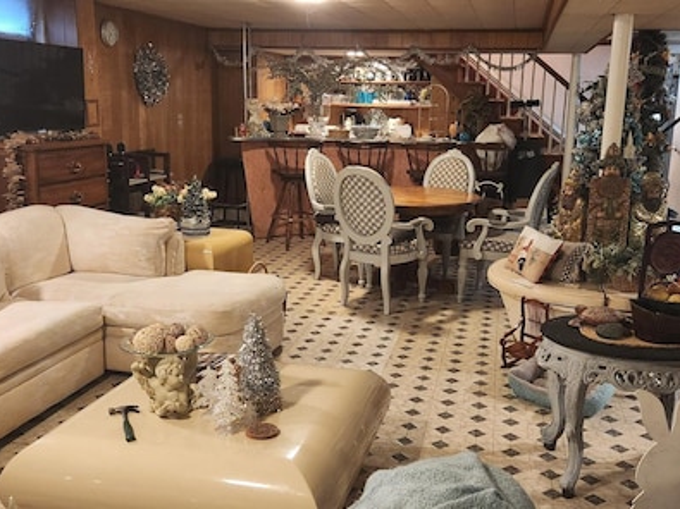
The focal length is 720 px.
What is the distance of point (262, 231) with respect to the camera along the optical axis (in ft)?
25.3

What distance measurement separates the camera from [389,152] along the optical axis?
7.56 metres

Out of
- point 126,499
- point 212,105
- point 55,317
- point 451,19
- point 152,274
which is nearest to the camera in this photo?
point 126,499

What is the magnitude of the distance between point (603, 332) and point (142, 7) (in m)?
5.72

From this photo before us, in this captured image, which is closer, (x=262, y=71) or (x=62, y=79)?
(x=62, y=79)

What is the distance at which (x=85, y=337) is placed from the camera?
3561 millimetres

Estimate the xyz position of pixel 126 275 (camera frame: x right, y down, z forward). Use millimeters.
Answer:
(-1232, 124, 4222)

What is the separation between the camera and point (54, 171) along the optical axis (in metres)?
5.11

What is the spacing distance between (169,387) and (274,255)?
4.52m

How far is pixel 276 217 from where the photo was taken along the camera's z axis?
7.72 m

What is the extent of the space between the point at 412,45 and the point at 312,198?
2.74 metres

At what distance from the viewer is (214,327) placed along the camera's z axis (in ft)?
11.8

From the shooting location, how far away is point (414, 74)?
959 centimetres

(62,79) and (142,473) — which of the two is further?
(62,79)

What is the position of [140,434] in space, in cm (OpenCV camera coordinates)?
(-66, 59, 240)

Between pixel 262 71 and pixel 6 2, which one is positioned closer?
pixel 6 2

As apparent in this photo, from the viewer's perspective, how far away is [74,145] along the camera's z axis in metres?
5.26

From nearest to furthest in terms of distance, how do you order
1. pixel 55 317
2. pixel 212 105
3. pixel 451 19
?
pixel 55 317, pixel 451 19, pixel 212 105

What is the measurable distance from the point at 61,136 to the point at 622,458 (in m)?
4.32

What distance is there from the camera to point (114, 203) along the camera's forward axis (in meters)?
6.19

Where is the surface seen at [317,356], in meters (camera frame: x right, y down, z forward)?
(-0.13, 0.59, 4.17)

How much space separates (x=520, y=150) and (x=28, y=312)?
5610mm

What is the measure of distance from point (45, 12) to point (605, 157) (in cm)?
447
